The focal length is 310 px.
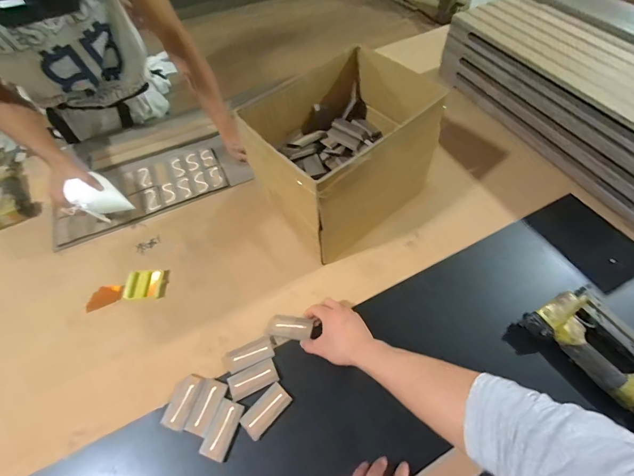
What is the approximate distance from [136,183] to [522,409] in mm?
855

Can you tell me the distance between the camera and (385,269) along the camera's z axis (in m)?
0.633

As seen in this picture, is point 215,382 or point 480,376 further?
point 215,382

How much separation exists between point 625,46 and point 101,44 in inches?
46.20

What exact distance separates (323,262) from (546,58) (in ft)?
2.256

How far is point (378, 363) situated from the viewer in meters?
0.426

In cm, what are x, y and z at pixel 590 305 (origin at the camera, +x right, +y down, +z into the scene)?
(46.7, 11.5, 53.6)

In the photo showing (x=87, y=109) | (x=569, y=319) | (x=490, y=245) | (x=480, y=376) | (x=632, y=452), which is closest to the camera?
(x=632, y=452)

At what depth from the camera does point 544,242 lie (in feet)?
2.027

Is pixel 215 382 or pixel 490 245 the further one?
pixel 490 245

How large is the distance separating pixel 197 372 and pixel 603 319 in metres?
0.698

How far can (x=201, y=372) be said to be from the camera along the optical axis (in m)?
0.551

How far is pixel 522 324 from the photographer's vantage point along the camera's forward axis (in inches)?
21.45

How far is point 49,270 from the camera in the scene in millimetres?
678

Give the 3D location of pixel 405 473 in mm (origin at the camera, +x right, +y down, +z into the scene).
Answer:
(121, 321, 430)

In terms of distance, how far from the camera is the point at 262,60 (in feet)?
7.249

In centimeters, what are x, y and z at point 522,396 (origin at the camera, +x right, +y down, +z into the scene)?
(19.5, 15.0, 29.9)

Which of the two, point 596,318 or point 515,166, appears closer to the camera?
point 596,318

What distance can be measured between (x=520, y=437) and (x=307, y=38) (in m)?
2.441

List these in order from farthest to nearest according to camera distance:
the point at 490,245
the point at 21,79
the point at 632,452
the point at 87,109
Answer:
the point at 87,109 → the point at 21,79 → the point at 490,245 → the point at 632,452

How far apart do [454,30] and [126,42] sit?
845 mm

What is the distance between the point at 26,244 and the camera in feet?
2.352

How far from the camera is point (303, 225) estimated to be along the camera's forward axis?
0.677m
